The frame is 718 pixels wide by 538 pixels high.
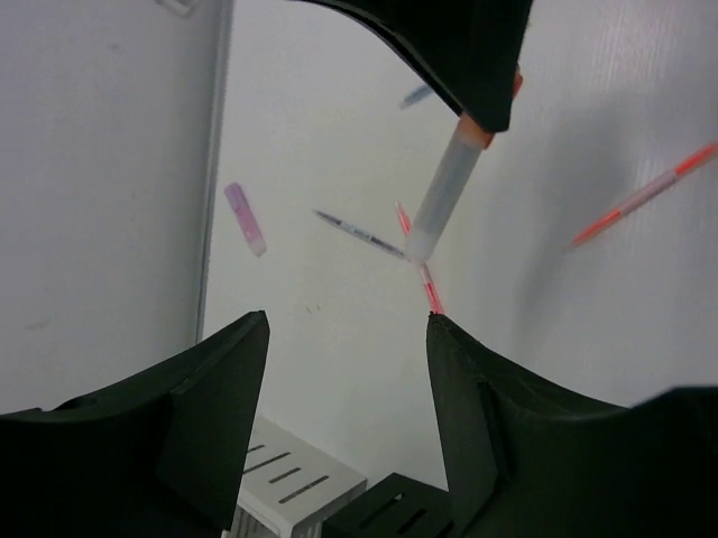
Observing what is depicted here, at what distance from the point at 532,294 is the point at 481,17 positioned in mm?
284

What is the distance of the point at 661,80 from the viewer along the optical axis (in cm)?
35.9

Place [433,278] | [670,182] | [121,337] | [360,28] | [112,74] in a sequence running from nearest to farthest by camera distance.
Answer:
[670,182]
[433,278]
[360,28]
[112,74]
[121,337]

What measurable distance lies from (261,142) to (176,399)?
1.952 feet

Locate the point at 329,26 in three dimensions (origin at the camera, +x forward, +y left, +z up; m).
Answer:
(0.562, 0.044, 0.313)

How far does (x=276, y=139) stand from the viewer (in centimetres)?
61.2

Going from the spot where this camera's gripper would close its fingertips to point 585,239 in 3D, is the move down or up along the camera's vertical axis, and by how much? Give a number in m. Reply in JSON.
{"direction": "up", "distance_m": 0.045}

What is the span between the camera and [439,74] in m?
0.20

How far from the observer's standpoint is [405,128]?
1.625 feet

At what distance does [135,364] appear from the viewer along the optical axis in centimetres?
68.9

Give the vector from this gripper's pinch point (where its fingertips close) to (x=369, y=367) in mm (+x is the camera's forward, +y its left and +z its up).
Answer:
(370, -14, -97)

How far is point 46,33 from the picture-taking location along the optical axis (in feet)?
1.79

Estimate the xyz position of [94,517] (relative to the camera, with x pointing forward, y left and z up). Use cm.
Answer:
(6.1, 3.8, -3.5)

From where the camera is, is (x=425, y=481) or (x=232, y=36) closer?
(x=425, y=481)

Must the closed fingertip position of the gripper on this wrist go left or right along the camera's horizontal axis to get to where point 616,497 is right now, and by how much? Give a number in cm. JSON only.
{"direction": "right", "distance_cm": 3.4}

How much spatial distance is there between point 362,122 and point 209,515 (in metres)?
0.49

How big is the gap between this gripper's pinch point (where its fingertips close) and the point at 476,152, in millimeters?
135

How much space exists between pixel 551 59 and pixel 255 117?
0.41 metres

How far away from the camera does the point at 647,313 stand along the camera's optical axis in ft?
1.19

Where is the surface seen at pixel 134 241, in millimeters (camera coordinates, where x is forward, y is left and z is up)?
(663, 348, 42)

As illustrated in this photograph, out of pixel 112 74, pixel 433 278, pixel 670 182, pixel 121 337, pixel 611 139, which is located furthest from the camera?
pixel 121 337

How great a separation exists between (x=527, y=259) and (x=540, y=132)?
120 millimetres

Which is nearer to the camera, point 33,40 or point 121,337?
point 33,40

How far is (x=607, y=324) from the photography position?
1.243 ft

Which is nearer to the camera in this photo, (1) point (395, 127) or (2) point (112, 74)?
(1) point (395, 127)

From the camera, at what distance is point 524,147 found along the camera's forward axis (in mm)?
421

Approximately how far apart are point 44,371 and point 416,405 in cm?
50.4
